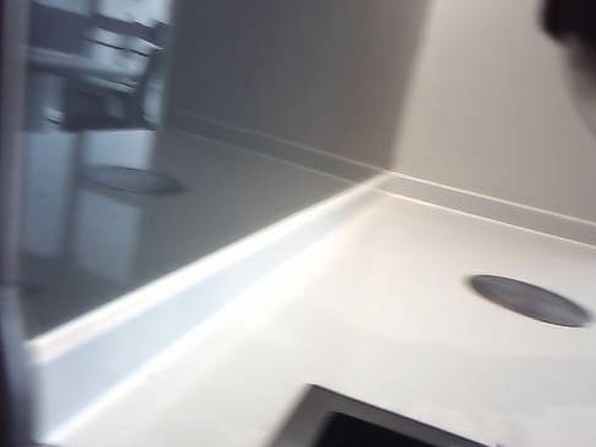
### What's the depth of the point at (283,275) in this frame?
around 66.2 cm

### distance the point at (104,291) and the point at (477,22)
around 108.6 cm

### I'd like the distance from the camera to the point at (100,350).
around 35.2 cm

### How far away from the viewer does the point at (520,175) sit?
around 123.8 cm

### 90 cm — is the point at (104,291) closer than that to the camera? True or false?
true

